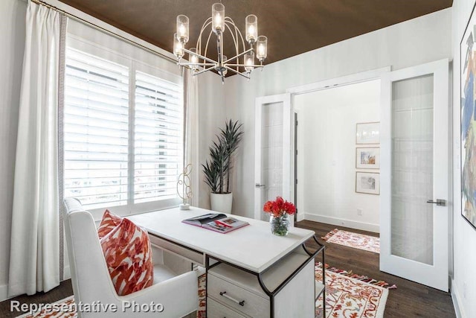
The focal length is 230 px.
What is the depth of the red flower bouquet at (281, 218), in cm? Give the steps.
Edges: (280, 196), (280, 236)
Actual size ~ 27.6 cm
Size in pixels = 236 - 196 = 40 px
Depth = focal length * actual size / size in pixels = 230 * 27.6 / 40 = 158.7 cm
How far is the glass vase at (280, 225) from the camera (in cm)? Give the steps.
Edges: (283, 214), (283, 236)
Actual size ~ 15.2 cm
Size in pixels = 236 - 214 = 22 px
Depth = focal length * actual size / size in pixels = 230 * 15.2 / 22 = 158.9 cm
